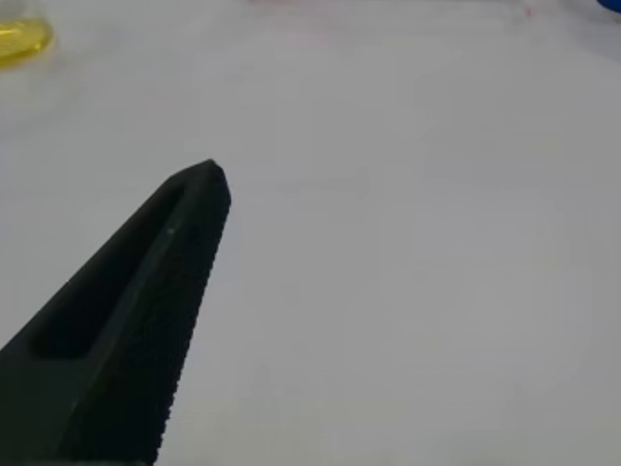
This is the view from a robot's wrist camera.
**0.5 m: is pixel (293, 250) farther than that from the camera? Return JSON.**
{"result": false}

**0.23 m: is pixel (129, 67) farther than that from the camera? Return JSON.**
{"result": true}

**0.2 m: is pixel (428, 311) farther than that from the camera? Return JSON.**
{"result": true}

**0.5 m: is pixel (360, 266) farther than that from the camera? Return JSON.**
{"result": false}

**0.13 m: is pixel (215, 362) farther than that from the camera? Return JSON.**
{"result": true}

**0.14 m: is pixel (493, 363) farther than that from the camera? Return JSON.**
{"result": true}

